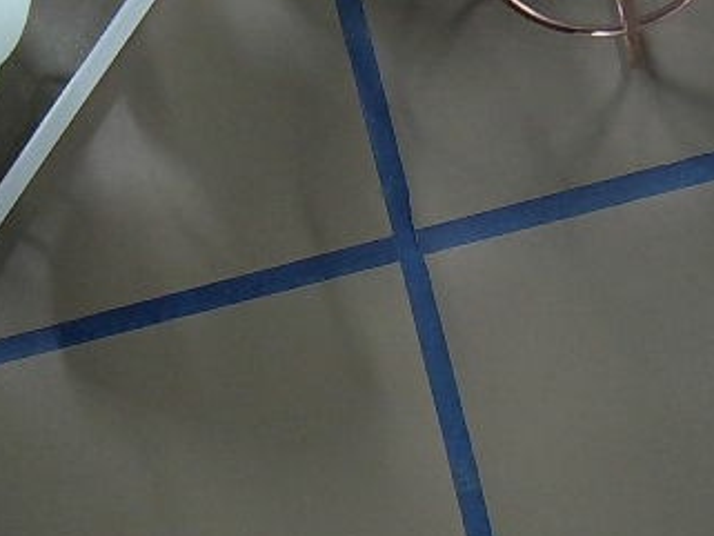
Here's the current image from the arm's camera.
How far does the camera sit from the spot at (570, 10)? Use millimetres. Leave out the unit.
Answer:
371
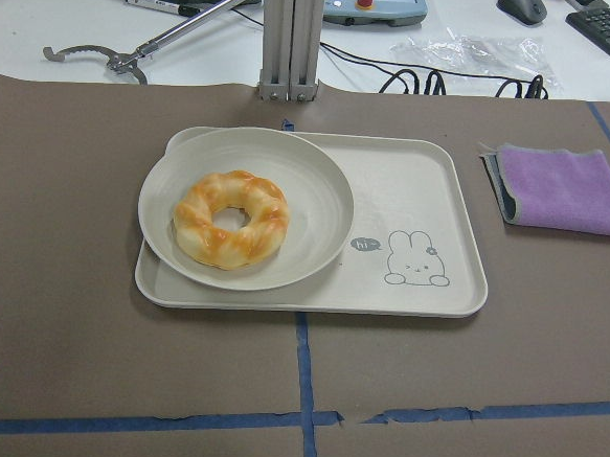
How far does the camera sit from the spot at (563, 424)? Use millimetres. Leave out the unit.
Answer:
373
